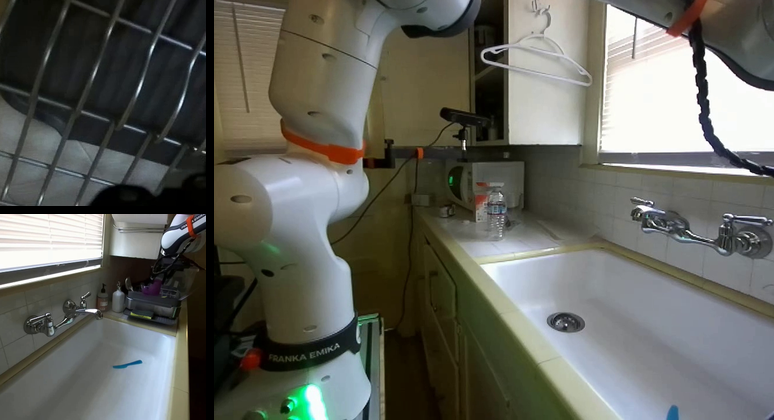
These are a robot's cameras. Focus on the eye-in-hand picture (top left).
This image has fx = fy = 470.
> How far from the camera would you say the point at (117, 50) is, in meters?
0.343
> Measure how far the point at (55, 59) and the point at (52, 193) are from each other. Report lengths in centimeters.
13.8
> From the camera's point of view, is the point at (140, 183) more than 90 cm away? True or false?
false
